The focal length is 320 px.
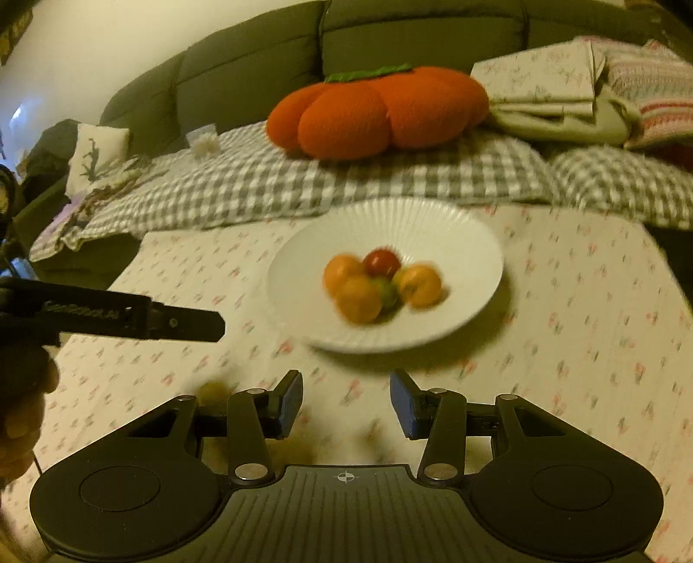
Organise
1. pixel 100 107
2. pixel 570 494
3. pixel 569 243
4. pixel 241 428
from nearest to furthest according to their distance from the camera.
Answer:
pixel 570 494
pixel 241 428
pixel 569 243
pixel 100 107

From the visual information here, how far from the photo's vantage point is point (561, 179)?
38.9 centimetres

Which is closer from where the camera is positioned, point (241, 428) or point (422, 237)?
point (241, 428)

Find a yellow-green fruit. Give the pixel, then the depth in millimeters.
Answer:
[212, 391], 256 millimeters

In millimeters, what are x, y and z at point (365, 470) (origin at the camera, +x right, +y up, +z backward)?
(4, -34, -58)

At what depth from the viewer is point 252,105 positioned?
84.2cm

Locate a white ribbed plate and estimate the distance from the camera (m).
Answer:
(454, 234), 0.300 m

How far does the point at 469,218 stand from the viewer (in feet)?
0.972

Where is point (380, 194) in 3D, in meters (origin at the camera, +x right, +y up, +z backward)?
(0.042, 0.135, -0.399)

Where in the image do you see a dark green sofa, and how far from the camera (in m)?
(260, 74), 0.793 m

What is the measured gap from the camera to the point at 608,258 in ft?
0.852

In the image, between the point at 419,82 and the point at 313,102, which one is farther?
the point at 313,102

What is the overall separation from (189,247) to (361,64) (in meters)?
0.686

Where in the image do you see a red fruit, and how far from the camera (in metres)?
(380, 261), 0.286 metres

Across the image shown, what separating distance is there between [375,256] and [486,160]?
0.802ft

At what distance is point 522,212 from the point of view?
327mm

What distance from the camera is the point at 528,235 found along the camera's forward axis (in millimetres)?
315

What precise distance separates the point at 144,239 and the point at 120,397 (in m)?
0.344

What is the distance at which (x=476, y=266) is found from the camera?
0.261 m

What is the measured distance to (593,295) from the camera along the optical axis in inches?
9.40

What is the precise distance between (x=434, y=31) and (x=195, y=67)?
82.6cm

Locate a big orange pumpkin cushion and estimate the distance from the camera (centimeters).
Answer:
[380, 112], 35.8 centimeters
